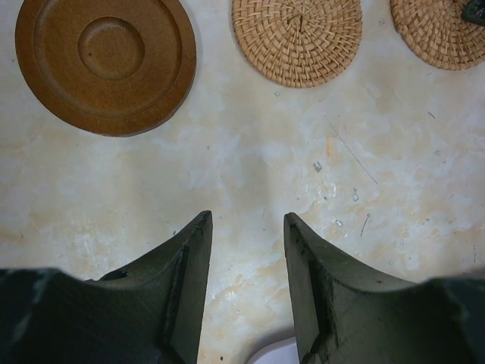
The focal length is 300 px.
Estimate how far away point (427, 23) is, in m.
0.226
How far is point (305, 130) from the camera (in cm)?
22.1
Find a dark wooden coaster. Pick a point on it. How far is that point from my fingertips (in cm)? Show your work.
Where the fingertips would meet: at (248, 220), depth ≈ 14.9 cm
Dark wooden coaster: at (107, 61), depth ≈ 19.3 cm
Ahead = object depth − fingertip depth = 19.3 − 14.9 = 4.4 cm
Right of the fingertips ≈ -9.2 cm
Down from the fingertips ≈ -9.8 cm
Straight-line distance = √(ahead² + right² + down²) = √(4.4² + (-9.2)² + (-9.8)²) = 14.1 cm
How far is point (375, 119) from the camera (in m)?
0.229
